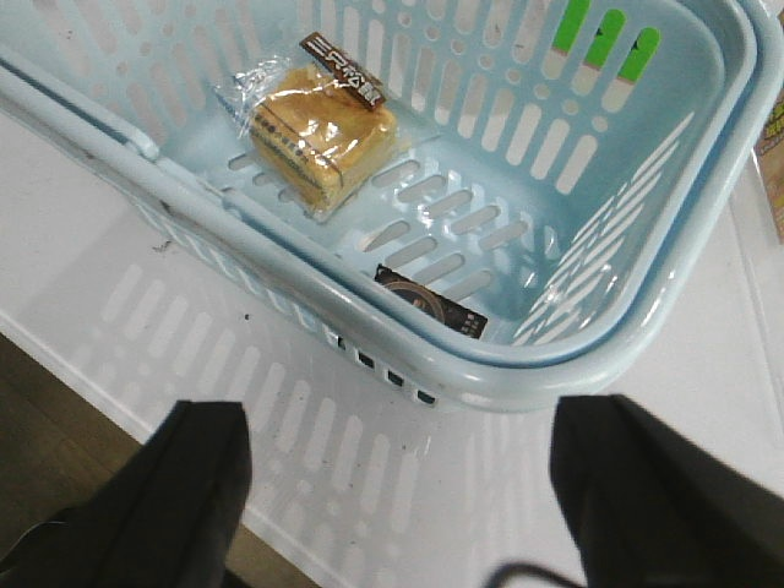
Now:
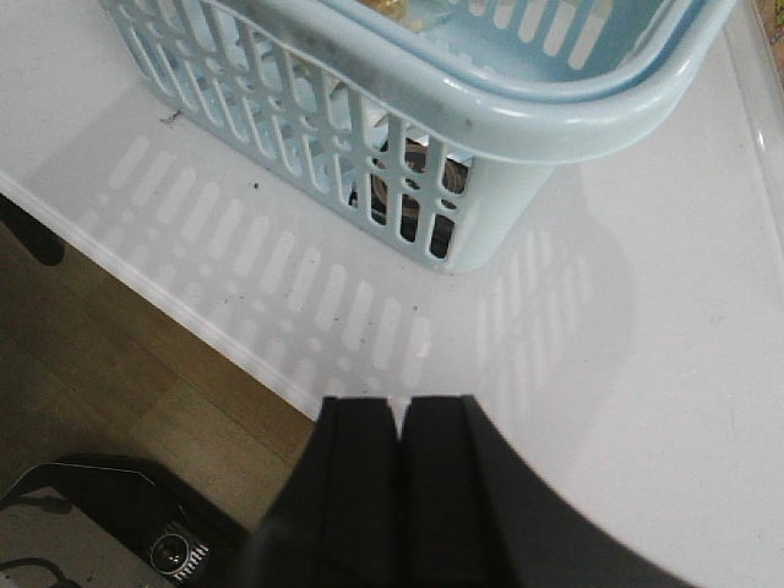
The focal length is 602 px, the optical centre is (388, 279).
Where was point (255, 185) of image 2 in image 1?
[246, 316]
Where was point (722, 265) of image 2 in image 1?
[709, 394]
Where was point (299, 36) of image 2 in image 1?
[278, 284]
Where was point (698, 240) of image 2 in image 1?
[686, 368]
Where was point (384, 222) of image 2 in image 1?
[372, 362]
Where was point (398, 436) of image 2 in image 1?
on the gripper
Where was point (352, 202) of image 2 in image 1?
[340, 346]
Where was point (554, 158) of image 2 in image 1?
[527, 411]
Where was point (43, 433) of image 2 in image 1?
[43, 484]
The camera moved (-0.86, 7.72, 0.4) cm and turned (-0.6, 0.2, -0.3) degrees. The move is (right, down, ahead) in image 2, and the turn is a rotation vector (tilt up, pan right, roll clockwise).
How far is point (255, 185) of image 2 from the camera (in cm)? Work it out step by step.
Same point in image 1: (246, 316)
Lens distortion: small
Corrected for the turn = (246, 316) rotated by (0.6, -0.2, 0.3) degrees = (244, 309)
Parallax in y = 309 − 185 = 124 px
Pixels from centre = 309 − 279 = 30 px
Depth = (focal length × move down − pixels from centre × move ahead) / parallax = (602 × 7.72 − 30 × 0.4) / 124 = (4647.44 − 12) / 124 = 4635.44 / 124 = 37.4 cm
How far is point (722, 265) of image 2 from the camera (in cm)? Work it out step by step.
Same point in image 1: (709, 394)
Lens distortion: small
Corrected for the turn = (709, 394) rotated by (0.6, -0.2, 0.3) degrees = (705, 389)
Parallax in y = 389 − 265 = 124 px
Pixels from centre = 389 − 279 = 110 px
Depth = (focal length × move down − pixels from centre × move ahead) / parallax = (602 × 7.72 − 110 × 0.4) / 124 = (4647.44 − 44) / 124 = 4603.44 / 124 = 37.1 cm
